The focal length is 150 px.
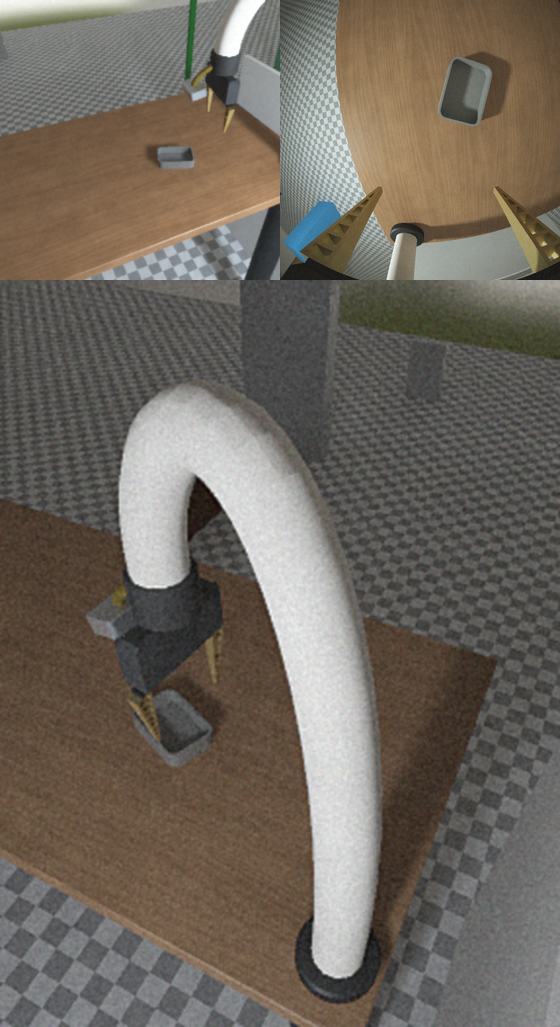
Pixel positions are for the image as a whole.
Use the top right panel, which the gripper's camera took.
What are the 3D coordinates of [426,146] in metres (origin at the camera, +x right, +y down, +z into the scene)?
(0.012, 0.011, 0.268)

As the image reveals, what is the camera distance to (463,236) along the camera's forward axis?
325mm

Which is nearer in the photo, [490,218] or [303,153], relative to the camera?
[490,218]

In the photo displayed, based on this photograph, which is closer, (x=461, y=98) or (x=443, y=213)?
(x=461, y=98)

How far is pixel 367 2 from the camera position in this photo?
20.2 centimetres

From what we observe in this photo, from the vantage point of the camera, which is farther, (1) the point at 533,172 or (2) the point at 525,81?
(1) the point at 533,172

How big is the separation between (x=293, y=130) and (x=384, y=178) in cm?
180.8

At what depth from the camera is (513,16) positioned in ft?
0.592

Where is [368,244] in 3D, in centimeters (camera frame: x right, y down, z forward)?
(-79.5, 149.5, 165.7)

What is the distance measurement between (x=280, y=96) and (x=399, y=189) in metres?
2.128

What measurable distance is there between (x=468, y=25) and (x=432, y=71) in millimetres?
120

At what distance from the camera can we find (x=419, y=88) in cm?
24.4

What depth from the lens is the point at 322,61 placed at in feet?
3.581

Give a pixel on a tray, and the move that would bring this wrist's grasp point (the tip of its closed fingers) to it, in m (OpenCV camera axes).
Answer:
(465, 91), offset (0.063, -0.126, 0.123)

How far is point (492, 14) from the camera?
188 mm

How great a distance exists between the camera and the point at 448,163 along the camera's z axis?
0.896 ft

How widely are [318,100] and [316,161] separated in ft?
2.208

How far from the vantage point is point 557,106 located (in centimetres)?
21.7
